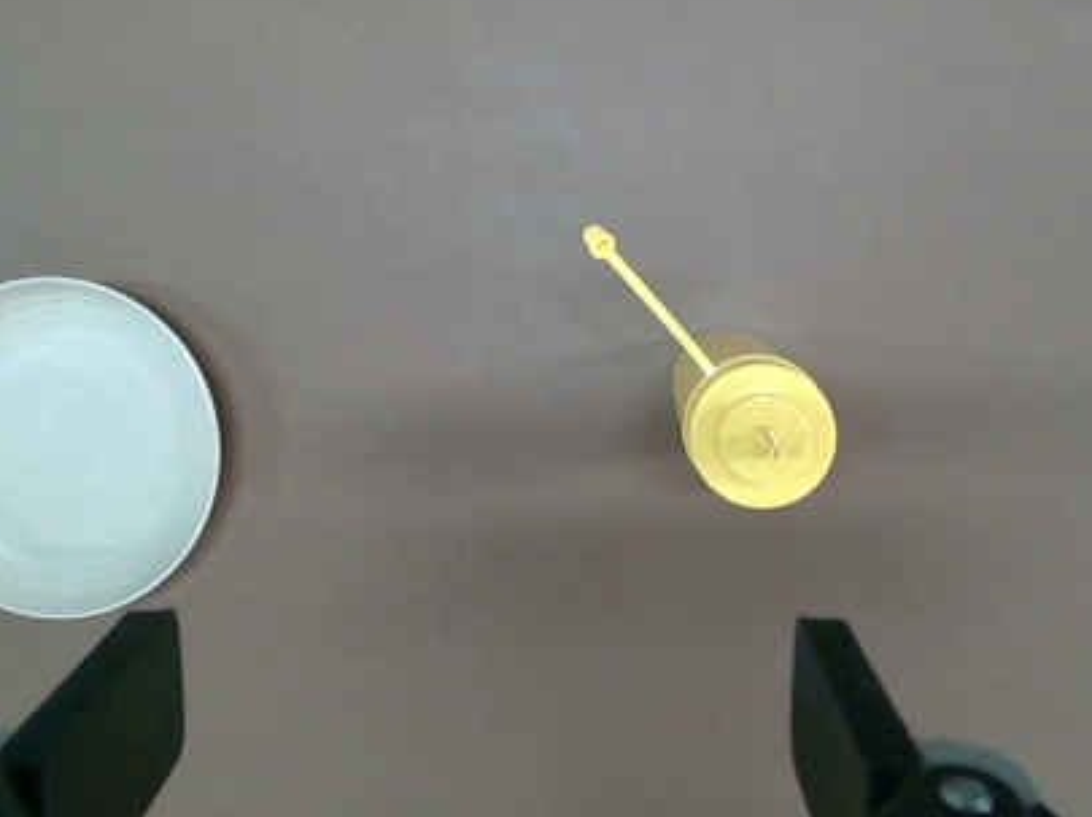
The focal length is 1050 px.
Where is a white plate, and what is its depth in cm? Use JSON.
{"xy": [52, 427], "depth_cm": 61.4}
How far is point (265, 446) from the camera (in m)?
0.614
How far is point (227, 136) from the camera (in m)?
0.611
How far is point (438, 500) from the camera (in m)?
0.609
